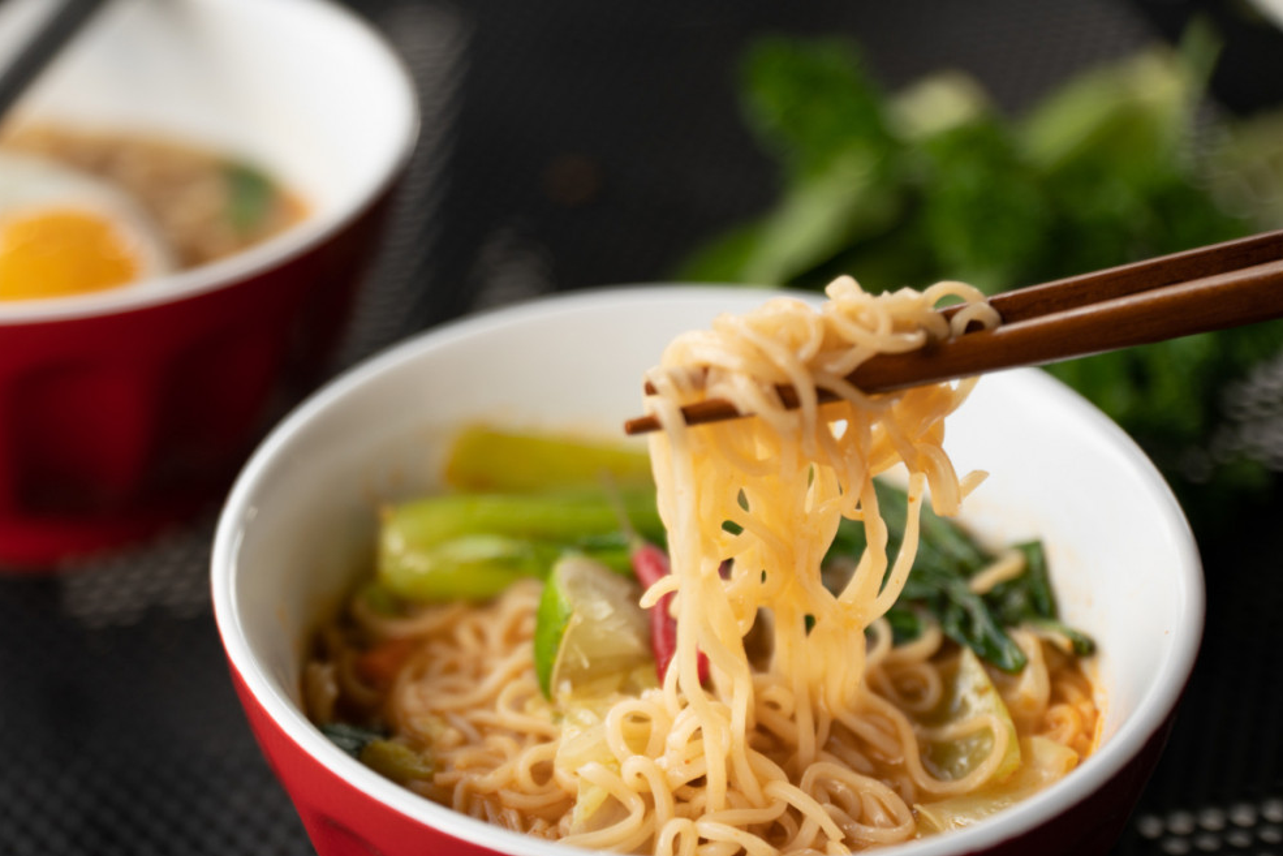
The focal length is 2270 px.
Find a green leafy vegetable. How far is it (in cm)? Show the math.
Position in the image: (500, 540)
Edge pixels: (377, 559), (657, 516)
Size in pixels = sqrt((657 - 377)^2 + (559 - 516)^2) = 283 px
True size: about 4.7 cm
Distance from the camera = focal length * true size / size in pixels = 2270 * 4.7 / 283 = 37.7 cm
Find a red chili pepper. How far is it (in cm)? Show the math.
Position in the image: (661, 611)
Edge pixels: (637, 537), (698, 683)
Size in pixels = sqrt((698 - 637)^2 + (683 - 537)^2) = 158 px
True size: about 2.5 cm
Distance from the camera = focal length * true size / size in pixels = 2270 * 2.5 / 158 = 35.9 cm
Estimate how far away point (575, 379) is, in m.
0.385
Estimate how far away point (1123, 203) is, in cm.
43.6
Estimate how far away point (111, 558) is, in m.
0.446
